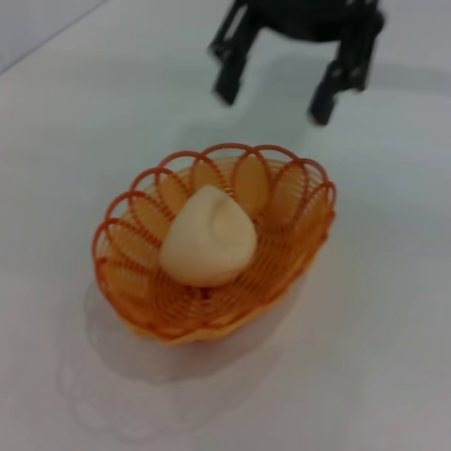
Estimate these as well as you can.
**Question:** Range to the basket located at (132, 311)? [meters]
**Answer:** 0.304 m

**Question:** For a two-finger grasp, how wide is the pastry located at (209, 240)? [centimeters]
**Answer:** 6.0 cm

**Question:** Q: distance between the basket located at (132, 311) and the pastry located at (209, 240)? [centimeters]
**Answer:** 6.0 cm

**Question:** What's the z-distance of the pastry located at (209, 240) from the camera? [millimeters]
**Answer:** 327 mm

